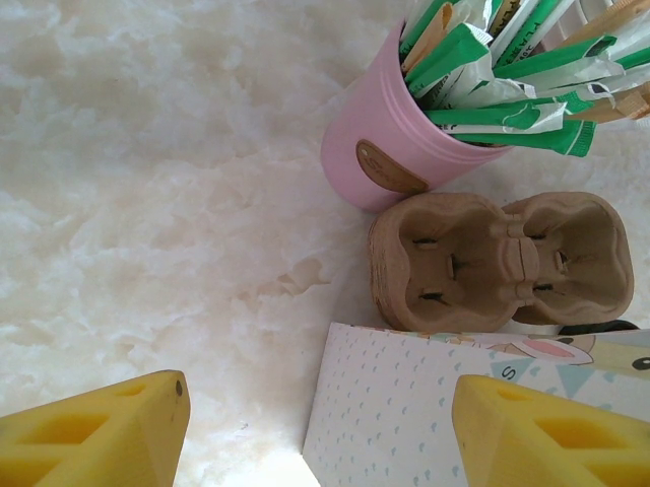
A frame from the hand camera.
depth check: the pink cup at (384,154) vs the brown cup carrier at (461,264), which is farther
brown cup carrier
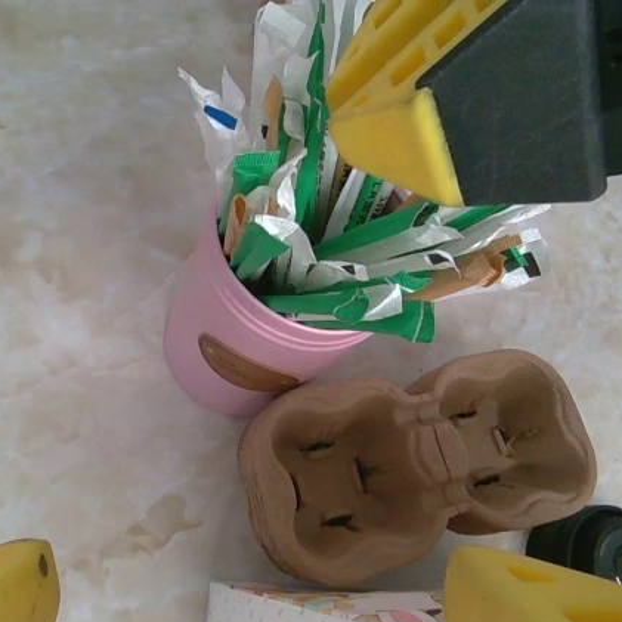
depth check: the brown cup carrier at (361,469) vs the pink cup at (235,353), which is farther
brown cup carrier
